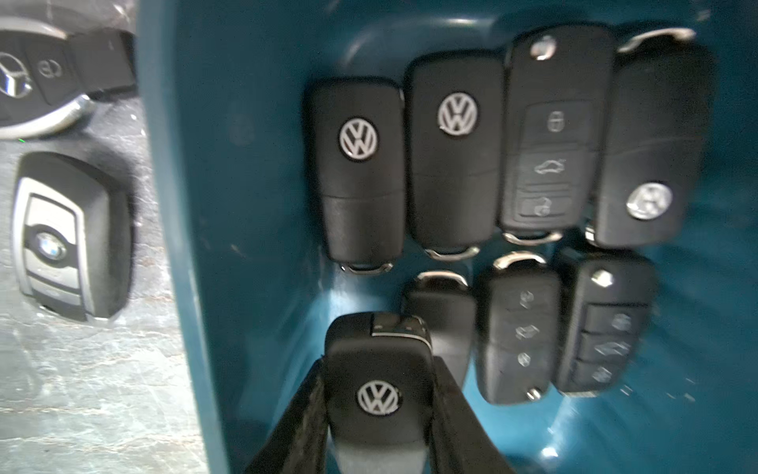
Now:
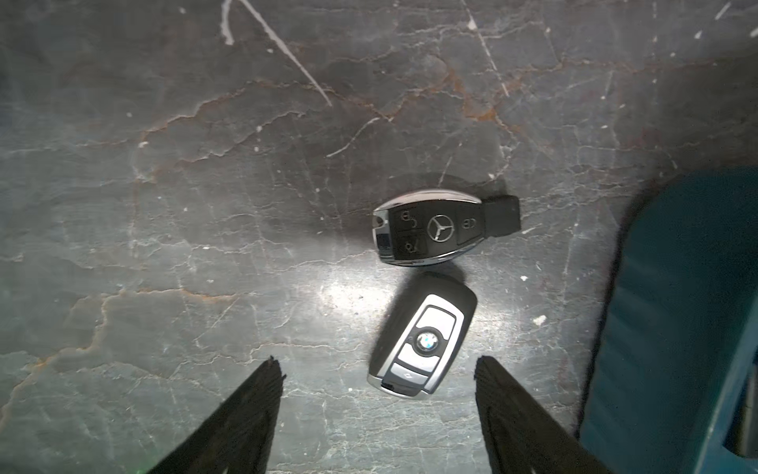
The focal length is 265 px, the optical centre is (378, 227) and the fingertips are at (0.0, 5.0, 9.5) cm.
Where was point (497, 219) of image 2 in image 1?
[98, 64]
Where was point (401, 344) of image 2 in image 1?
[20, 250]
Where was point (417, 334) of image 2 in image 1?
[33, 236]
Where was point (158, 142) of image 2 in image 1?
out of view
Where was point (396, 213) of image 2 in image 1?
out of view
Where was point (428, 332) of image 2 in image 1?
[45, 233]
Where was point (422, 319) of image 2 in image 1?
[30, 214]
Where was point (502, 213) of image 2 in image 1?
[101, 54]
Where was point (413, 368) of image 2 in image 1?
[53, 283]
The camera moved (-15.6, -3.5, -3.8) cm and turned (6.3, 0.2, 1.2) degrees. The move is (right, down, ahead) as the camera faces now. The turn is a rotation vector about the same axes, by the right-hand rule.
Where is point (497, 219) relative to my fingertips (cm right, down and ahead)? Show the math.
Match in image 1: (98, 64)
Lens distortion: small
With the camera's turn undone = (98, 64) rotated by (-6.3, -0.2, -1.2) degrees = (109, 107)
Shift in x = 109 − 497 = -388 px
Pixels from centre = 109 − 378 = -269 px
Depth = (focal length × move right − pixels from centre × move ahead) ÷ shift = (265 × (-15.6) − (-269) × (-3.8)) ÷ (-388) = (-4134 − 1022.2) ÷ (-388) = -5156.2 ÷ (-388) = 13.3 cm
Right of the camera = (x − centre x) × depth ÷ focal length = (497 − 378) × 13.3 ÷ 265 = 6.0 cm
Down from the camera = (y − centre y) × depth ÷ focal length = (219 − 227) × 13.3 ÷ 265 = -0.4 cm
Offset = (right, down, depth) − fingertips = (6.0, -0.4, 13.3) − (0.0, 5.0, 9.5) = (6.0, -5.4, 3.8) cm
Would closing now pinch that exact spot? no
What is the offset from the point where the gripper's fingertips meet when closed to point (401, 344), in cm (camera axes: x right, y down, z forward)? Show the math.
Match in image 1: (20, 250)
Lens distortion: small
With the camera's turn undone = (20, 250) rotated by (-6.3, -0.2, -1.2) degrees = (12, 288)
Shift in x = 12 − 401 = -389 px
Pixels from centre = 12 − 378 = -366 px
Depth = (focal length × move right − pixels from centre × move ahead) ÷ shift = (265 × (-15.6) − (-366) × (-3.8)) ÷ (-389) = (-4134 − 1390.8) ÷ (-389) = -5524.8 ÷ (-389) = 14.2 cm
Right of the camera ≈ 1.2 cm
Down from the camera ≈ 5.9 cm
Offset = (right, down, depth) − fingertips = (1.2, 5.9, 14.2) − (0.0, 5.0, 9.5) = (1.2, 0.9, 4.7) cm
Would closing now pinch that exact spot? no
